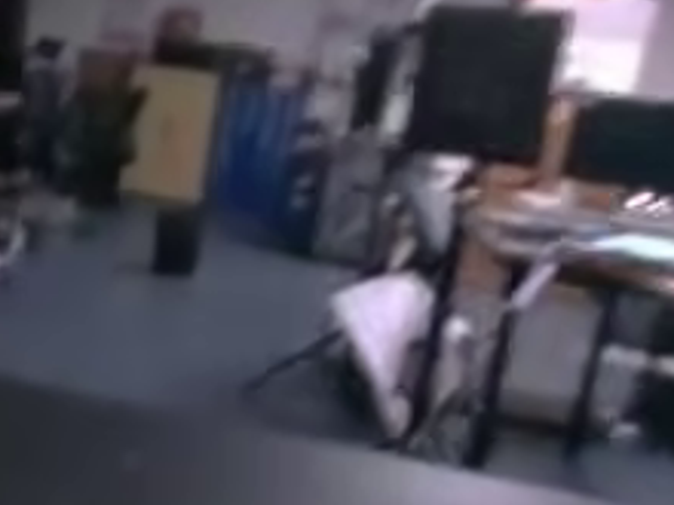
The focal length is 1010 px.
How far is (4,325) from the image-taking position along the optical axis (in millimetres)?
3436

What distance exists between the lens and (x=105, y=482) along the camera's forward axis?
52.0cm

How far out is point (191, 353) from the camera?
11.750ft

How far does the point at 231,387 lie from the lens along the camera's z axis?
3.321 metres

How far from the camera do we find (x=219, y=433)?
62.6 centimetres

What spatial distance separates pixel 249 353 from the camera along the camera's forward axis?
3.735 m
